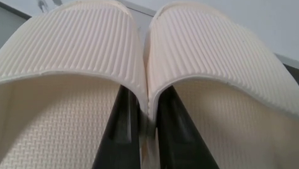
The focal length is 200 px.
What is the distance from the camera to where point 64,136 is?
17.3cm

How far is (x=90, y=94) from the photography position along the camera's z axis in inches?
7.85

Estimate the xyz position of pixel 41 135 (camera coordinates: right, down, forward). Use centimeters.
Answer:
(-9.9, 4.7, 17.5)

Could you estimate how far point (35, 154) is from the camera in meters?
0.164

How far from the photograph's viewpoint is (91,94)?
200 mm

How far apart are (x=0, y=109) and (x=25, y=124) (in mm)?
25

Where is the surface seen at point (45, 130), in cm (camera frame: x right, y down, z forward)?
(-9.7, 4.2, 17.8)

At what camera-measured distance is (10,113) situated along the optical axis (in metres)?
0.174

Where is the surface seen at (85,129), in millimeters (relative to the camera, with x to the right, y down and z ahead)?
(-59, 41, 178)

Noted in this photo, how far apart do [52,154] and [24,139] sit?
0.035 metres

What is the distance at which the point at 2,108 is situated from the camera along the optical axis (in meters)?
0.166

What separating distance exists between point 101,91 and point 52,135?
6.3cm

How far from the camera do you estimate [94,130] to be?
0.178 metres

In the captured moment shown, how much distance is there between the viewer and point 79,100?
0.195m

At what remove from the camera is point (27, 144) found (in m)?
0.169

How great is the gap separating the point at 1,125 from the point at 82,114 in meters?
0.072
